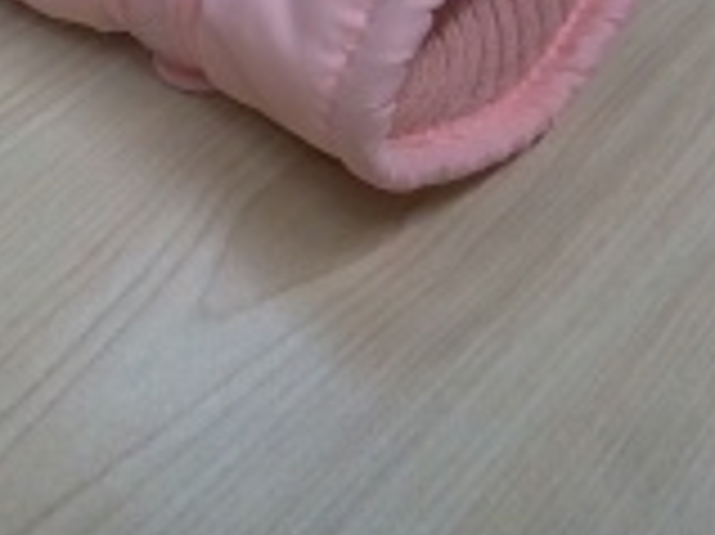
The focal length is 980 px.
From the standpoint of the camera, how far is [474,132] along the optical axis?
16.4 centimetres

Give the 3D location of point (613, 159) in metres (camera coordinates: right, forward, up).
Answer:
(0.041, 0.174, 0.018)

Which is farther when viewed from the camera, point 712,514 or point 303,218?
point 303,218

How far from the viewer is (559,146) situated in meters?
0.17

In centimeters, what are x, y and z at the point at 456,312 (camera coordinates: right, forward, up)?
(1.4, 15.0, -0.7)

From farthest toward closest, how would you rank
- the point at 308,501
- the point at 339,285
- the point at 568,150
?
1. the point at 568,150
2. the point at 339,285
3. the point at 308,501

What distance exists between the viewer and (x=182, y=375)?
13.8 cm

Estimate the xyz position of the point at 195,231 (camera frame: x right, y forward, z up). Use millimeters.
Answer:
(-26, 156, 6)

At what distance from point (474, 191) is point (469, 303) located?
0.079 ft

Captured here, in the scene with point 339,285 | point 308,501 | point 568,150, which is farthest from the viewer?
point 568,150

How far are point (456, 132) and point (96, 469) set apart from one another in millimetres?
78

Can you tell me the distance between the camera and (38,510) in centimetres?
12.2

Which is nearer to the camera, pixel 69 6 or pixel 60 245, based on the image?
pixel 60 245

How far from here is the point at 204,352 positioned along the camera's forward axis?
0.14 m

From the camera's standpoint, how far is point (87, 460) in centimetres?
12.7

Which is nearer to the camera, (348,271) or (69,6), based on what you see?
(348,271)

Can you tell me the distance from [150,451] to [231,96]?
6.5 centimetres

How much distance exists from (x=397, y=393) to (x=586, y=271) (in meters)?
0.04

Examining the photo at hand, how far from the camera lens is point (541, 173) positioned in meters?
0.17

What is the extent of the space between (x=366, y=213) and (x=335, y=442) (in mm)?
44

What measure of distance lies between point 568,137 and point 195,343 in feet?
0.25

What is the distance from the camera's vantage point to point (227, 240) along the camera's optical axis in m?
0.16

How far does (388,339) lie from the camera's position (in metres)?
0.14
